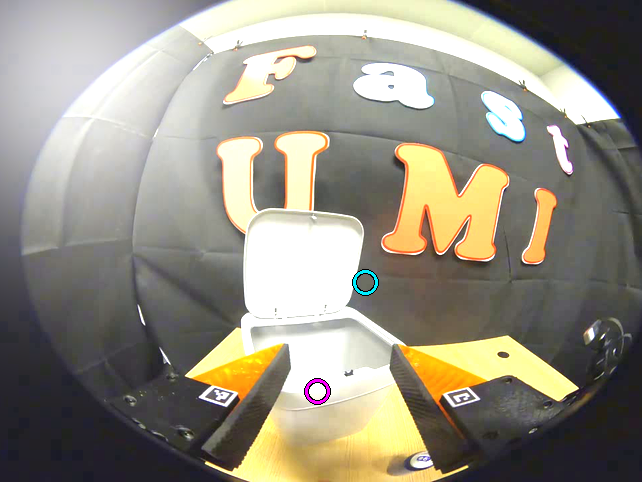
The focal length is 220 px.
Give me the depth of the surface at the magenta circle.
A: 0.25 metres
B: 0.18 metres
B
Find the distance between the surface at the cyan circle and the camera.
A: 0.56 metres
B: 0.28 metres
A
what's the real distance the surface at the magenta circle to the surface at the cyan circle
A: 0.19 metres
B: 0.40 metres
B
